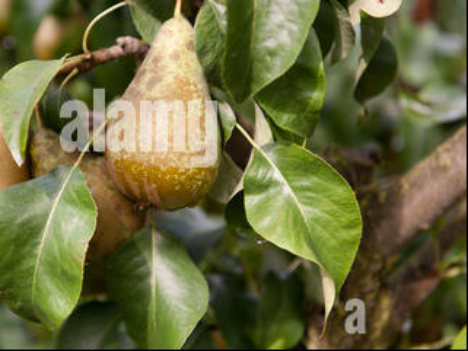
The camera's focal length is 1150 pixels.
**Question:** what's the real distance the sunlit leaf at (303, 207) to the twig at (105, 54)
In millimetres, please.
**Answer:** ~147 mm

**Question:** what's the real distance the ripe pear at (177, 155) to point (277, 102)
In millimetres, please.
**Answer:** ~64 mm

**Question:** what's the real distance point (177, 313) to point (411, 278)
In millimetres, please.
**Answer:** ~238 mm

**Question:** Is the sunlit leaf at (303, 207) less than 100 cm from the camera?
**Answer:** yep

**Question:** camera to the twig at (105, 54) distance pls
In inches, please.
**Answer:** ~26.1 in

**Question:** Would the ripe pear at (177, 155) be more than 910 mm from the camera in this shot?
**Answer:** nope

